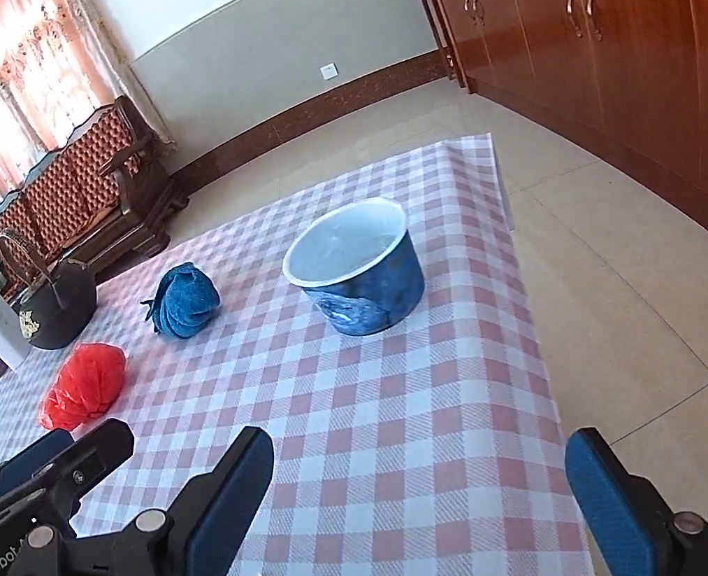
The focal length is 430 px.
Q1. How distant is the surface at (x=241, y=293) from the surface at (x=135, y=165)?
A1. About 2.35m.

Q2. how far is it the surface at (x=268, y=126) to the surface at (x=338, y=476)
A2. 2.63m

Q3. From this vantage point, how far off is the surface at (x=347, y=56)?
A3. It's 2.33m away.

